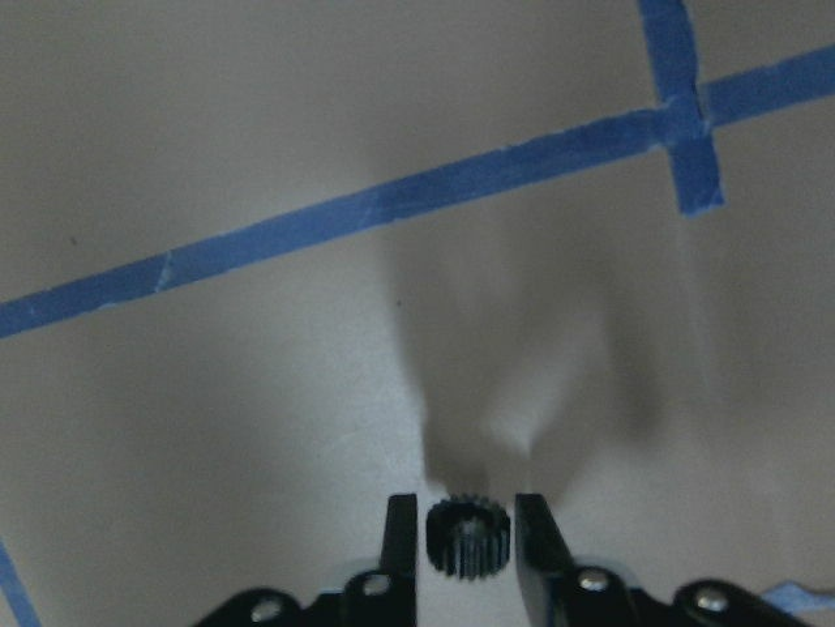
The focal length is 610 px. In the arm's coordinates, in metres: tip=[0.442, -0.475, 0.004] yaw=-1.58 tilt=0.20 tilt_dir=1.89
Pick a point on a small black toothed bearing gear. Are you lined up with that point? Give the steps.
Small black toothed bearing gear: pixel (467, 528)
Spot straight below the gripper: (464, 532)
Offset right in the image ≈ 0.003 m
Offset up in the image ≈ 0.007 m
Image right, in the arm's axes = (cos(yaw), sin(yaw)) = (cos(-1.58), sin(-1.58)) = (-0.009, -1.000)
Image up, in the arm's axes = (-sin(yaw), cos(yaw)) = (1.000, -0.009)
Move = offset right × image right + offset up × image up = 0.003 × (-0.009, -1.000) + 0.007 × (1.000, -0.009) = (0.007, -0.003) m
New position = tip + move = (0.442, -0.475) + (0.007, -0.003) = (0.449, -0.478) m
Distance to move = √(0.007² + (-0.003)²) = 0.008 m
Lined up (within 0.02 m)? 0.008 < 0.02, so yes
